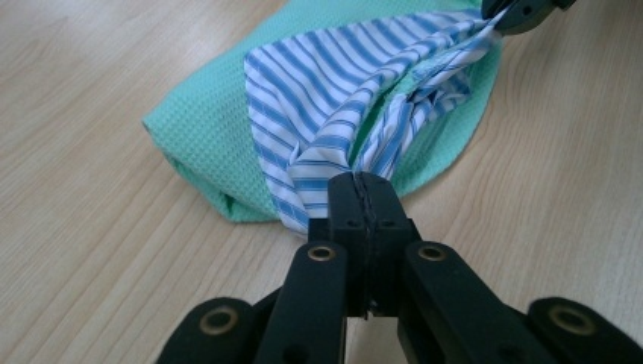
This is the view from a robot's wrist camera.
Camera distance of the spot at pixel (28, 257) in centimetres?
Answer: 15.4cm.
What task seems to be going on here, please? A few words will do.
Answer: Handling or folding fabric
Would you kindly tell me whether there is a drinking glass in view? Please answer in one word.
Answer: No
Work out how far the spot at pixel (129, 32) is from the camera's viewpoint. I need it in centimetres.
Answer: 21.8cm.
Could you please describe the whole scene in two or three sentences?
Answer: A mint green, waffle-textured cloth lies on a light wood-grain surface, with blue and white striped fabric on top of it. A black gripper with jointed arms reaches in from the bottom, its tip at the edge of the striped fabric. Part of another black tool is visible at the top right, also touching the fabric.
